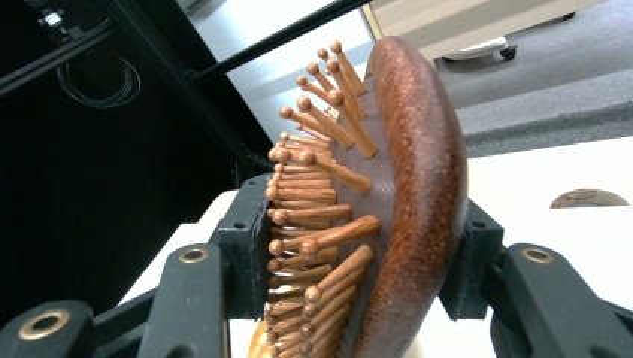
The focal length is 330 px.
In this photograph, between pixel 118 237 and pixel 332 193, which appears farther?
pixel 118 237

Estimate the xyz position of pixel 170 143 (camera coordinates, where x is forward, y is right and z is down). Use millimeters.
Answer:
(1397, -623, -155)

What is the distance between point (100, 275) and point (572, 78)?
1.94 meters

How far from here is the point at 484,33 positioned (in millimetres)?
1123

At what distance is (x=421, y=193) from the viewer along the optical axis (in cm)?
6.2

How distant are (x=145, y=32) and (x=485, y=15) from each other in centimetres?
121.9

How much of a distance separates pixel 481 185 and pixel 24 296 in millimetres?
1345

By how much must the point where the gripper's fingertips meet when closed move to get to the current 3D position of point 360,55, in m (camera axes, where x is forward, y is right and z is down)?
(1.174, 0.172, -0.501)

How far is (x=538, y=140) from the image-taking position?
1.11 meters

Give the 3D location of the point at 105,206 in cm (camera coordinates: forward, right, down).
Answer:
(121.4, -79.2, 10.2)

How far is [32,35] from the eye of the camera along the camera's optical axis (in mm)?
1085

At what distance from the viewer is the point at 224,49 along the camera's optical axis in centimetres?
146.2

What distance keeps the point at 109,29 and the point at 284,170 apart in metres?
1.44

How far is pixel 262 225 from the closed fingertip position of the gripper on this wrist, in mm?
36

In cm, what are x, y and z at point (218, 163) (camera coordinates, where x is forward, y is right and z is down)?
(155.6, -46.2, -7.8)

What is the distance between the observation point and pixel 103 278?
1199 millimetres

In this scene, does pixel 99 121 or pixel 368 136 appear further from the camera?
pixel 99 121

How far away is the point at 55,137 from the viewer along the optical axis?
3.640ft

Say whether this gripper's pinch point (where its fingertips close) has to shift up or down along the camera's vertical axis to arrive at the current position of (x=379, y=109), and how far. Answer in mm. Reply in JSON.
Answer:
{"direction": "up", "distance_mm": 25}

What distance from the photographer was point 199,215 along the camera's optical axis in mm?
1512

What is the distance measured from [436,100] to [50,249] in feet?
4.55

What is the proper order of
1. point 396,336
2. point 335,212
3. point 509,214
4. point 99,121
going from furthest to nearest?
point 99,121, point 509,214, point 335,212, point 396,336

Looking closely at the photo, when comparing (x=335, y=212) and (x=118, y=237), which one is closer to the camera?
(x=335, y=212)

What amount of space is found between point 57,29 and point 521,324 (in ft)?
4.90

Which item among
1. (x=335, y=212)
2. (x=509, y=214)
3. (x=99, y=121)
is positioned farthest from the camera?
(x=99, y=121)

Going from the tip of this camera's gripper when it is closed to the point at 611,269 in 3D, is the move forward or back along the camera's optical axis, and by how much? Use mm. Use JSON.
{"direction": "forward", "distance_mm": 90}

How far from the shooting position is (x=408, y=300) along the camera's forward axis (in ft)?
0.21
